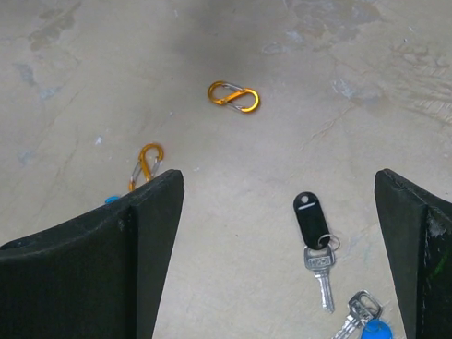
the blue tag at (376, 337) distance to camera:
27 centimetres
the black-tagged key overall length:
5 centimetres
grip width for the black-tagged key:
2 centimetres
